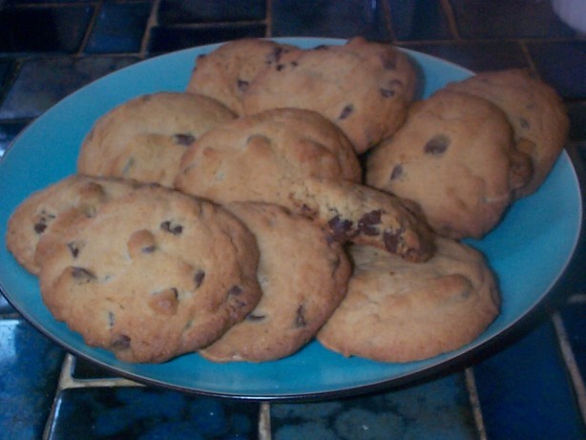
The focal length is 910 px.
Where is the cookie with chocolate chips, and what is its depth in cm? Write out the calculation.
Location: (152, 275)
Edges: (41, 286), (257, 263)
Span in the image = sqrt((257 - 41)^2 + (286 - 263)^2) = 217 px
Real span ≈ 8.7 cm
Distance = focal length * real span / span in the image = 910 * 8.7 / 217 = 36.5 cm
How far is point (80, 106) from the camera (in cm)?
48.3
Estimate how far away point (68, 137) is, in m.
0.47
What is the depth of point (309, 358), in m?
0.38
